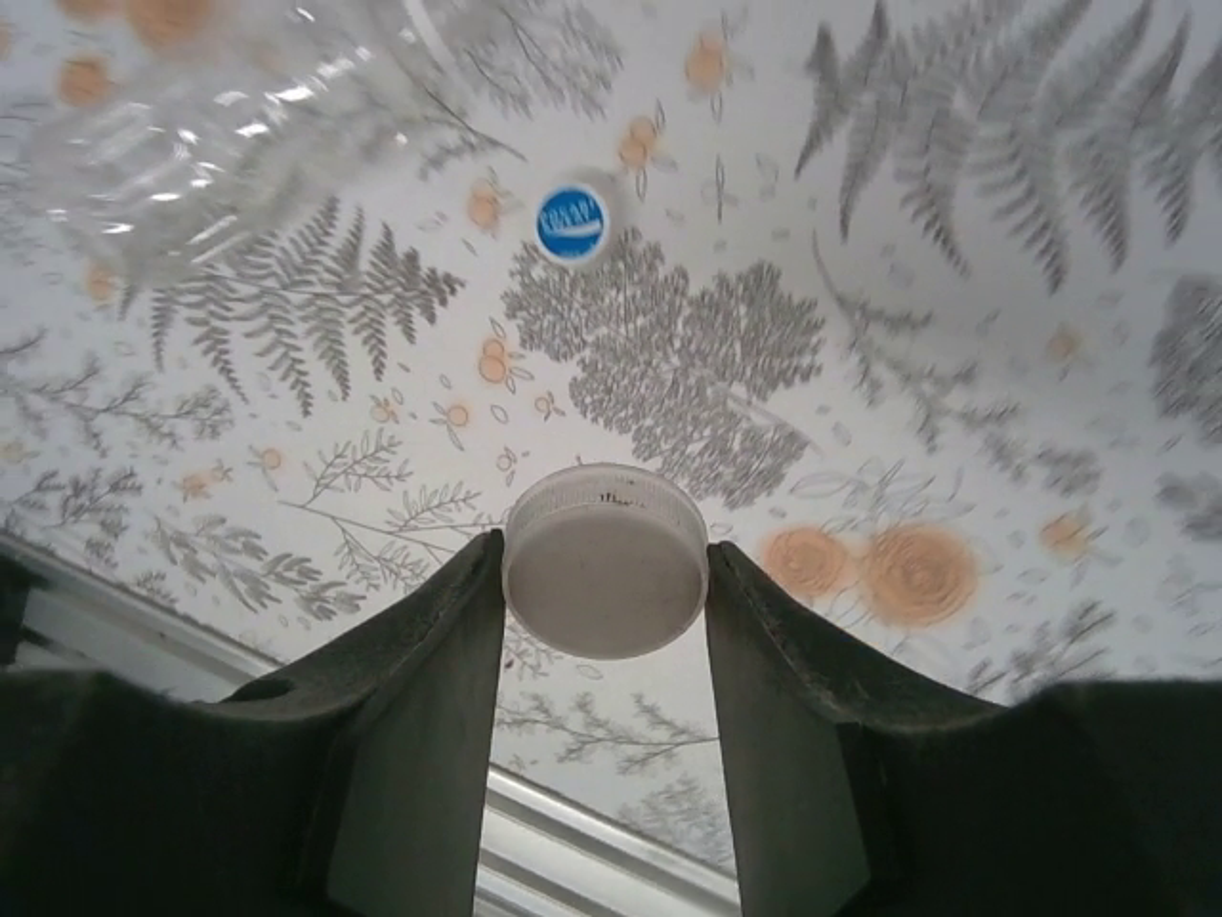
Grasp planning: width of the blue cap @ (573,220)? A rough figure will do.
3 cm
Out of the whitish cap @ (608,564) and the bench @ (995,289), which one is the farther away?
the bench
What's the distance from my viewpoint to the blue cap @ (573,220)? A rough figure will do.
27 cm
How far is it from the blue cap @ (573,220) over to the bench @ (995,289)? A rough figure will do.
15 cm
